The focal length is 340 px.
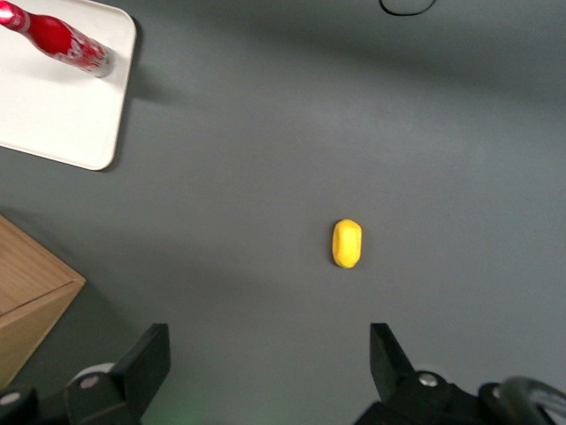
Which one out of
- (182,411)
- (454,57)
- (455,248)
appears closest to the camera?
(454,57)

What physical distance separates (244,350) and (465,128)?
55.4 centimetres

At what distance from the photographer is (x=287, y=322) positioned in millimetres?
625

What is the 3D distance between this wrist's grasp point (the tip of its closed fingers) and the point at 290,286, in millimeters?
467

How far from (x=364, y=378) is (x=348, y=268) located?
21.8cm

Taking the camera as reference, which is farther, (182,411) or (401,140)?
(182,411)

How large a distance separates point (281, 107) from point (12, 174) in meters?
0.487

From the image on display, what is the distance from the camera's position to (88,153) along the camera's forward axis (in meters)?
0.586

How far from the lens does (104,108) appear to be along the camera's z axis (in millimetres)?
574

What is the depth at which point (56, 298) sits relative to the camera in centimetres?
54.4

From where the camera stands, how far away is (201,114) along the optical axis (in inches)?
22.61

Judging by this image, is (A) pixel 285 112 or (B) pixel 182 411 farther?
(B) pixel 182 411

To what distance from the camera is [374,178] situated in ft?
1.919

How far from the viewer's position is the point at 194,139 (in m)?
0.581

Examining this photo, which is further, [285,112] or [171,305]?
[171,305]

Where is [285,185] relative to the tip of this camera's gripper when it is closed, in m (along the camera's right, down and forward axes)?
(0.006, -0.100, 0.434)

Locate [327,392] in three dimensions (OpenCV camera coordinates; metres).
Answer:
(0.077, 0.342, 0.644)

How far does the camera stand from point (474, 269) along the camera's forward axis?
60.5 centimetres

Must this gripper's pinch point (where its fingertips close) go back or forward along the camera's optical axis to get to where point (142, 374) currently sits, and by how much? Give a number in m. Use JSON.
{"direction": "back", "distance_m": 0.037}

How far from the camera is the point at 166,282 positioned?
0.618m

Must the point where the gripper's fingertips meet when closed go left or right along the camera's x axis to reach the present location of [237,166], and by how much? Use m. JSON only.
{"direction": "left", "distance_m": 0.076}

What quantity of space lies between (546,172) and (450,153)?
0.560 feet

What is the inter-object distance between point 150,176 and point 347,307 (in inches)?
16.49

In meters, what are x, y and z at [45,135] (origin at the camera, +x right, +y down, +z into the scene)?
(-0.417, -0.134, 0.582)

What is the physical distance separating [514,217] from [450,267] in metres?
0.140

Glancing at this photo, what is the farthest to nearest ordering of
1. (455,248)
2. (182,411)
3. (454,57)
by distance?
(182,411) → (455,248) → (454,57)

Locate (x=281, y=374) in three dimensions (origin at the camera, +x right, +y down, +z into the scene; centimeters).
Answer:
(-1.0, 30.4, 64.0)
